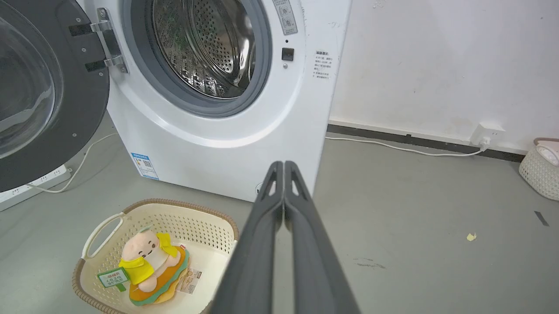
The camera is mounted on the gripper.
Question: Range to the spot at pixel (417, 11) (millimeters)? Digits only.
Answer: 699

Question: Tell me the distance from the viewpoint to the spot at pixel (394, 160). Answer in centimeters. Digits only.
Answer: 91.3

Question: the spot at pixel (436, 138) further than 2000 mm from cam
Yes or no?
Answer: No

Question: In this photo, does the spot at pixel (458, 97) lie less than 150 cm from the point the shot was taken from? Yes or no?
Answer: Yes

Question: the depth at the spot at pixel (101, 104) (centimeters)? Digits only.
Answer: 48.9

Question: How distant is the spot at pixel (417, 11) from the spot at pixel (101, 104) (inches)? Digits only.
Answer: 38.5

